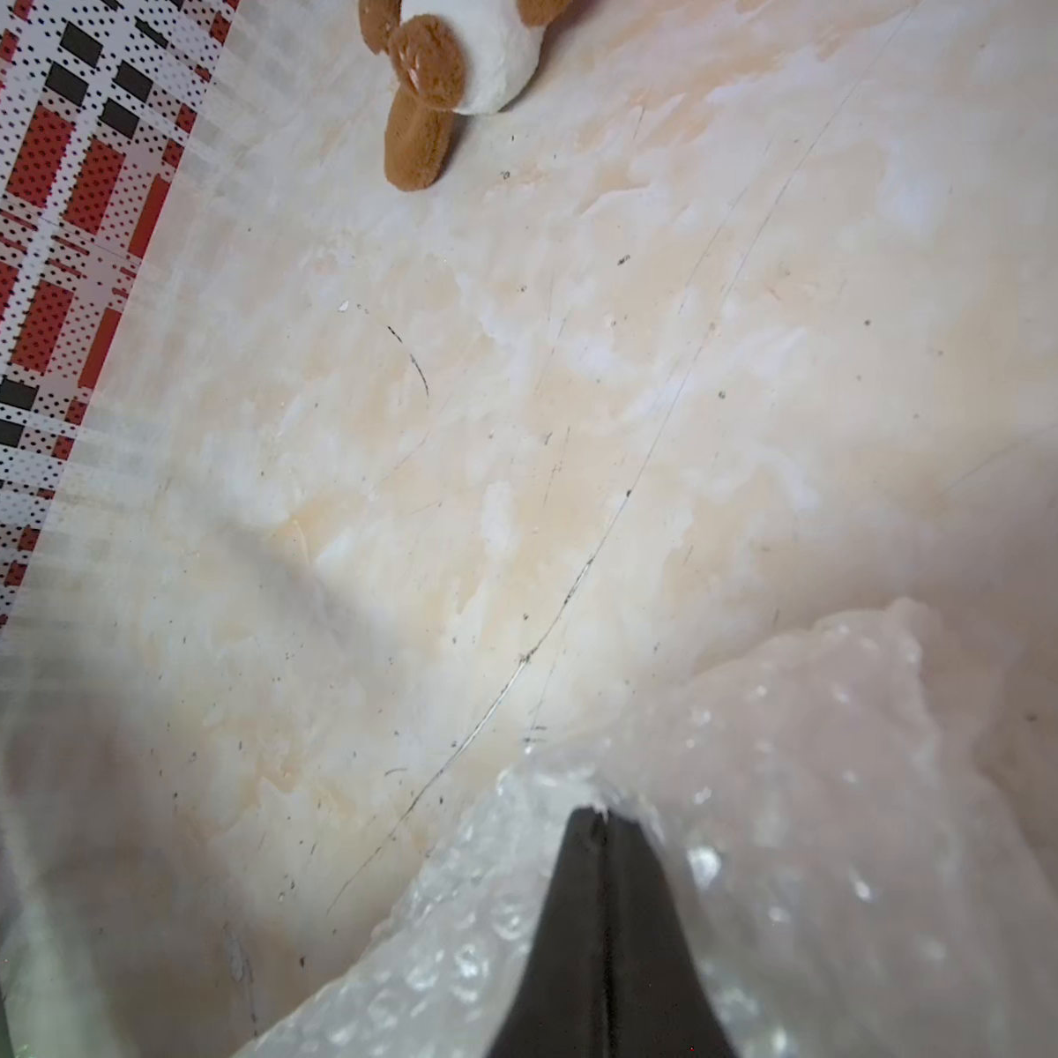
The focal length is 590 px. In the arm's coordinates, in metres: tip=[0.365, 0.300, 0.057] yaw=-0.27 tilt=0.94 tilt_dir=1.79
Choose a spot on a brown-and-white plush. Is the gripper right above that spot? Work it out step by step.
Brown-and-white plush: at (455, 65)
Going straight down, the gripper lands at: (713, 828)
Error right in the picture: about -0.066 m
Error up in the picture: about 0.224 m
Picture right, in the arm's axes = (cos(yaw), sin(yaw)) = (cos(-0.27), sin(-0.27)) = (0.964, -0.267)
Picture up, in the arm's axes = (-sin(yaw), cos(yaw)) = (0.267, 0.964)
Move = error right * picture right + error up * picture up = -0.066 * (0.964, -0.267) + 0.224 * (0.267, 0.964) = (-0.004, 0.234) m
Goal = tip + move = (0.365, 0.300) + (-0.004, 0.234) = (0.361, 0.534) m
Length of the move = sqrt((-0.004)^2 + 0.234^2) = 0.234 m
Lined up (within 0.02 m)? 0.234 >= 0.02, so no
